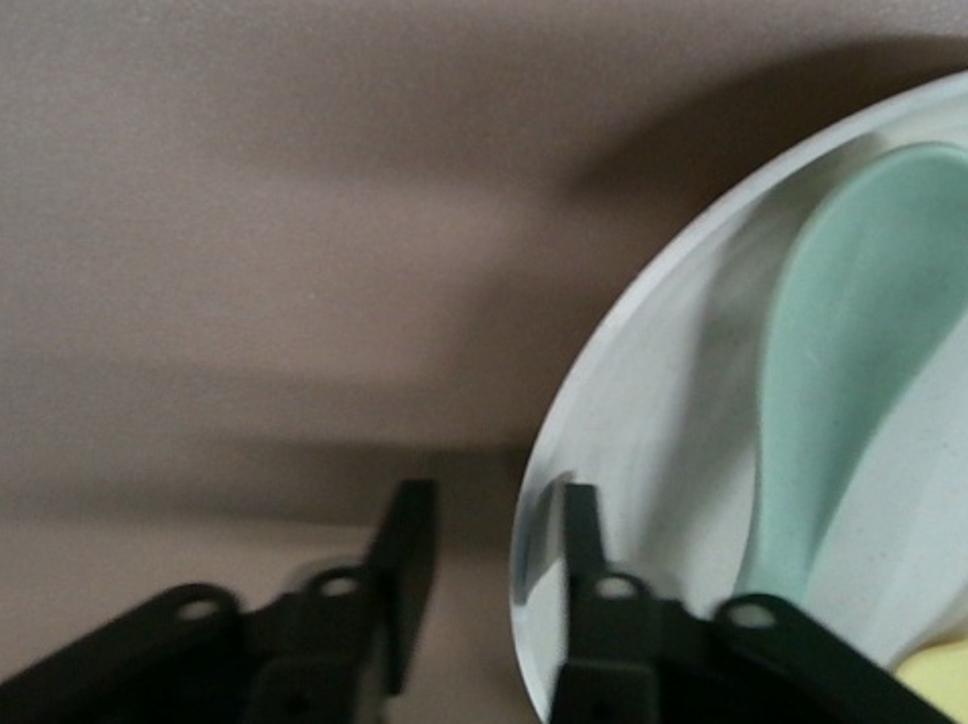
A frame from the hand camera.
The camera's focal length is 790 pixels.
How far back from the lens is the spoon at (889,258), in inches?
Estimated at 5.7 in.
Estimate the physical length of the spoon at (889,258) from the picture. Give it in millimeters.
It's 76 mm long.
